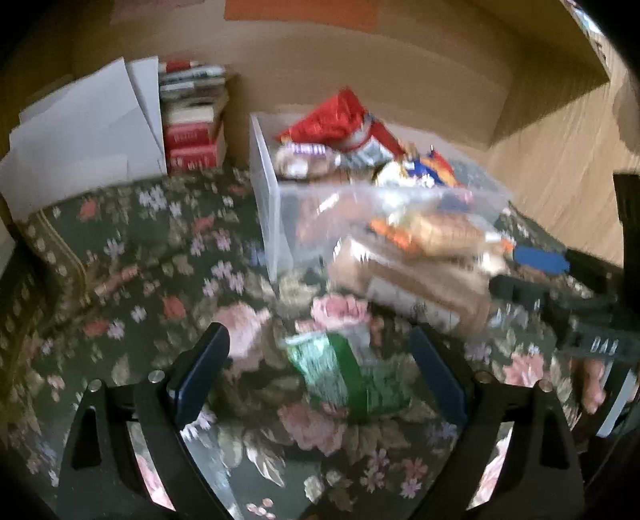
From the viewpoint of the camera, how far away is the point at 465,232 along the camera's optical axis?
0.446ft

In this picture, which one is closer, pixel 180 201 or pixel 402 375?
pixel 402 375

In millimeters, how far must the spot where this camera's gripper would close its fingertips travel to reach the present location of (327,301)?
39

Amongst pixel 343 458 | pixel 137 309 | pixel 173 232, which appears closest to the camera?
pixel 343 458

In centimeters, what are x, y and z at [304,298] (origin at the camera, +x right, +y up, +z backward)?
(-1.1, -2.7, -16.8)

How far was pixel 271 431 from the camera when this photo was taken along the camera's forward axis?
95 mm

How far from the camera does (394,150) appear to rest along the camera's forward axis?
20.6 cm

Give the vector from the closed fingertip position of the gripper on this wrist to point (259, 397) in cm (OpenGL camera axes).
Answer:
(-3.1, -3.7, 2.0)

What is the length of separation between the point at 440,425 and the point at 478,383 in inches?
2.85

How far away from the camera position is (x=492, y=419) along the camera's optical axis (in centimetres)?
4.5

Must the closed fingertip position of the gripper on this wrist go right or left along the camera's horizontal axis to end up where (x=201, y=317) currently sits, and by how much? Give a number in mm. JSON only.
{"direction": "left", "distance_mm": 76}

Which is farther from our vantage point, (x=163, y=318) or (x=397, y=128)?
(x=397, y=128)

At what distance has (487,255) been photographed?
0.488 feet

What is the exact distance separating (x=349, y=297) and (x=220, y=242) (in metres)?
0.11

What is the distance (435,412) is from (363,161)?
203 millimetres

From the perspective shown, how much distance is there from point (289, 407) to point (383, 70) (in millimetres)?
413

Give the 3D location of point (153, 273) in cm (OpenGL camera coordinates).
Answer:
(-12.7, -1.1, -15.6)

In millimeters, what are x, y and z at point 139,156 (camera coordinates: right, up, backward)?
(-190, 107, -190)

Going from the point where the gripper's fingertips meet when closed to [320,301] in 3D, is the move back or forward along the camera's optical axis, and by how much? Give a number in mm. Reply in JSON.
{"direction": "forward", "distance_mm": 38}

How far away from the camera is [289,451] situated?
0.09 m

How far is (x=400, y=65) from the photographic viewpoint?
0.904ft

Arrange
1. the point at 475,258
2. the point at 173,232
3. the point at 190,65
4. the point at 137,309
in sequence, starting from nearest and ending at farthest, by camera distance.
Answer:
1. the point at 137,309
2. the point at 475,258
3. the point at 173,232
4. the point at 190,65

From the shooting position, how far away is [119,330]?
0.11 m

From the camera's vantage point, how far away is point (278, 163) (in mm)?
169

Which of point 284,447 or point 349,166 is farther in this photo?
point 349,166
